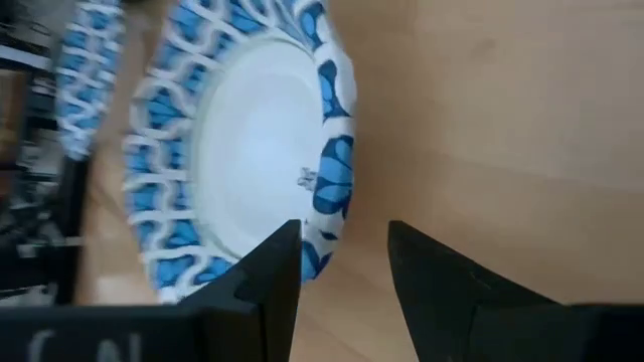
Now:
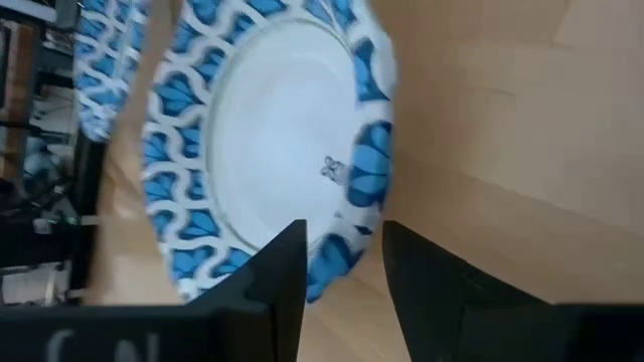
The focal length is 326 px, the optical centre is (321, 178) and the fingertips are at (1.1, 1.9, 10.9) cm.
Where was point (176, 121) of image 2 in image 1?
[160, 133]
